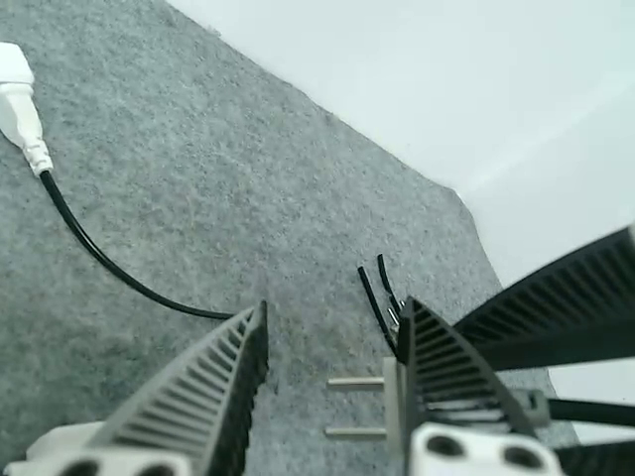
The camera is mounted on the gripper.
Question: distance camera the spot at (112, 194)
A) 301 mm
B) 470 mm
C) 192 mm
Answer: C

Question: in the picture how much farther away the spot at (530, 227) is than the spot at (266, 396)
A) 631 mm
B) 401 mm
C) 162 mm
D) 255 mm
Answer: B

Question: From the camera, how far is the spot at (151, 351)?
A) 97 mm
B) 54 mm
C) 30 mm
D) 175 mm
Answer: D

